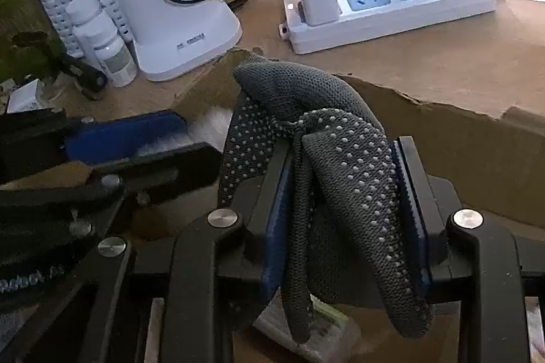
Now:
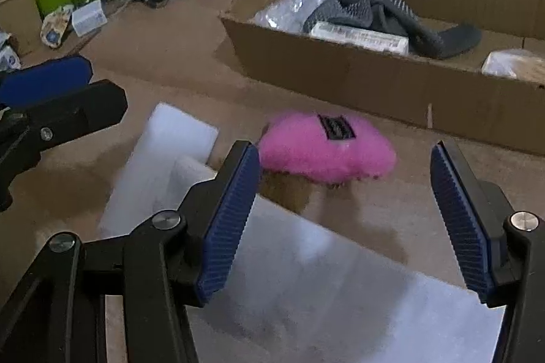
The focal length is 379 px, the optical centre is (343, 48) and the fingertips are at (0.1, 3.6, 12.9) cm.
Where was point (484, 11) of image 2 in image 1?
[507, 190]
